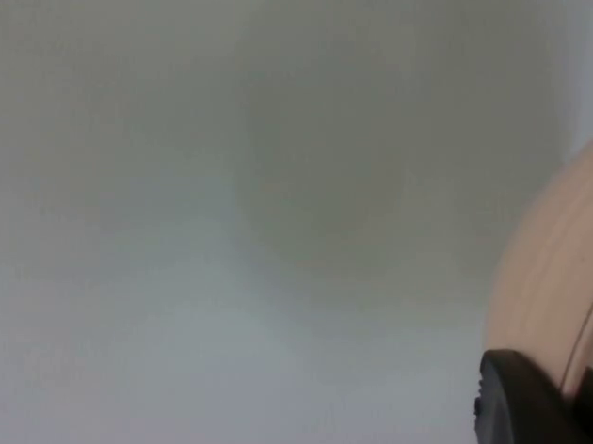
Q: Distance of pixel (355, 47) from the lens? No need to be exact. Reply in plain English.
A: Roughly 197 mm from the viewpoint.
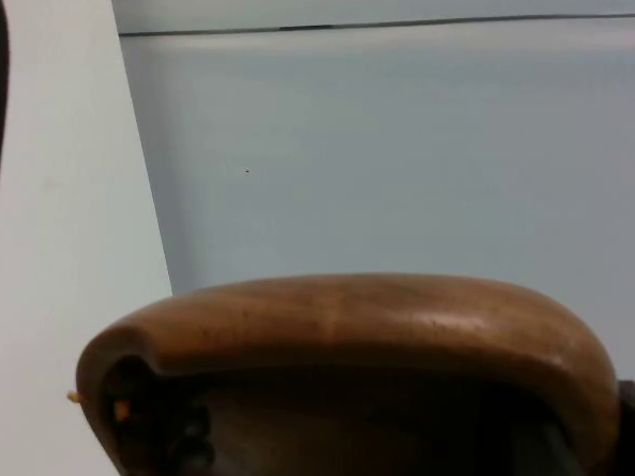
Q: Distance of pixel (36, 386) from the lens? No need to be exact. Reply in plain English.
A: Roughly 439 mm from the viewpoint.
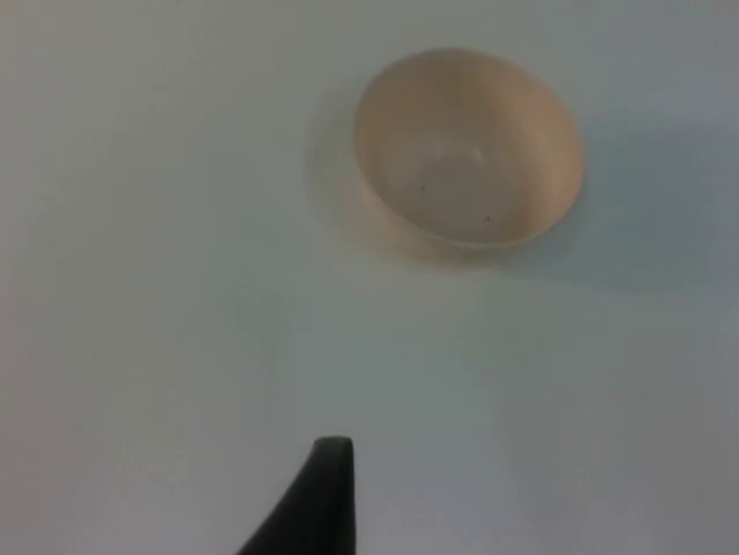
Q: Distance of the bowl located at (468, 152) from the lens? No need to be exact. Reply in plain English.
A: Roughly 510 mm from the viewpoint.
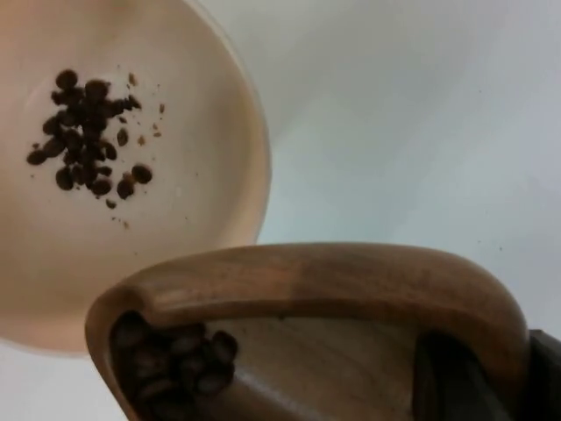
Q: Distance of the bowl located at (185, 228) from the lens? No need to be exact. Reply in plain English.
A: Roughly 303 mm from the viewpoint.
